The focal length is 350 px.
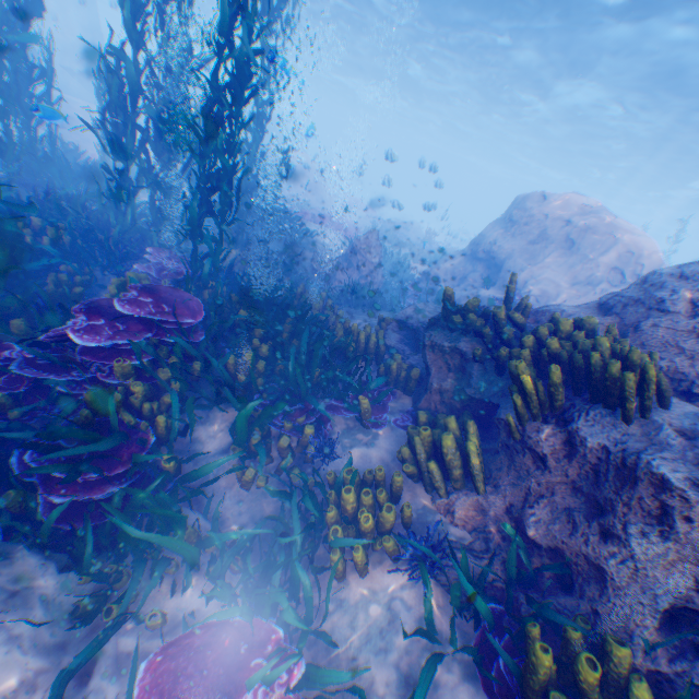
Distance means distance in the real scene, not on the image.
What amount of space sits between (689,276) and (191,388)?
264 inches

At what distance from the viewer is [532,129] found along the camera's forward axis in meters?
33.3

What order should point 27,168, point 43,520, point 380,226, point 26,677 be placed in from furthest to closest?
point 380,226 > point 27,168 > point 43,520 > point 26,677

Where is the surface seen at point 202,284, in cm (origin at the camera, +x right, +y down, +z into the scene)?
(-270, -119, 641)

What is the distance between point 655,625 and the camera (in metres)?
2.69

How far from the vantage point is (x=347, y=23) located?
978 inches

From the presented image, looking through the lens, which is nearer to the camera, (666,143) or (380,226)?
(666,143)

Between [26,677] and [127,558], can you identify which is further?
[127,558]

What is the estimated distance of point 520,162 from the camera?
5000 centimetres

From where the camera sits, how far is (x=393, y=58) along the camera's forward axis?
1113 inches

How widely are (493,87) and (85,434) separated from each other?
3417cm

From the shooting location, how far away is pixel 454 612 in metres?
3.03

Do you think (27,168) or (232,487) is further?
(27,168)

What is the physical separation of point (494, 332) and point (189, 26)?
24.8 ft

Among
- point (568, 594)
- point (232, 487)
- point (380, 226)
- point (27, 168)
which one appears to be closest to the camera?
point (568, 594)

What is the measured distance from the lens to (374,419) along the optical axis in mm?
5184

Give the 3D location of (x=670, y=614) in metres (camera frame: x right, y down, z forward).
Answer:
(2.55, 2.10, 2.78)

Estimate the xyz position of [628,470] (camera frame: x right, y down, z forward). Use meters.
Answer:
(2.40, 1.04, 3.01)

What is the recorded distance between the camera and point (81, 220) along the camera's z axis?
26.1 feet

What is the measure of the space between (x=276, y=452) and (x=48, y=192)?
358 inches

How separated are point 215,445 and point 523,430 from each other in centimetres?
381

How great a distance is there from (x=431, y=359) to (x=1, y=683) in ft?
17.3

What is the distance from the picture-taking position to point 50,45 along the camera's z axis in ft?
30.9
